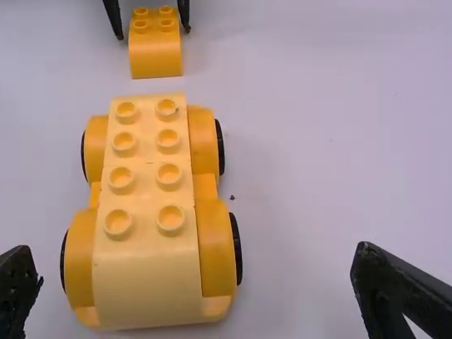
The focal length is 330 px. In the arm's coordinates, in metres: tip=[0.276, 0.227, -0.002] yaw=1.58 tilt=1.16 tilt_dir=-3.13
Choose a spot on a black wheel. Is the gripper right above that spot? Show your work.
Black wheel: at (238, 252)
Where the gripper would land: (194, 266)
Gap right in the image ≈ 0.014 m
Gap up in the image ≈ 0.008 m
Image right, in the arm's axes = (cos(yaw), sin(yaw)) = (cos(1.58), sin(1.58)) = (-0.009, 1.000)
Image up, in the arm's axes = (-sin(yaw), cos(yaw)) = (-1.000, -0.009)
Move = gap right × image right + gap up × image up = 0.014 × (-0.009, 1.000) + 0.008 × (-1.000, -0.009) = (-0.008, 0.014) m
Goal = tip + move = (0.276, 0.227) + (-0.008, 0.014) = (0.268, 0.241) m
Length of the move = √((-0.008)² + 0.014²) = 0.016 m
Lined up (within 0.02 m)? 0.016 < 0.02, so yes
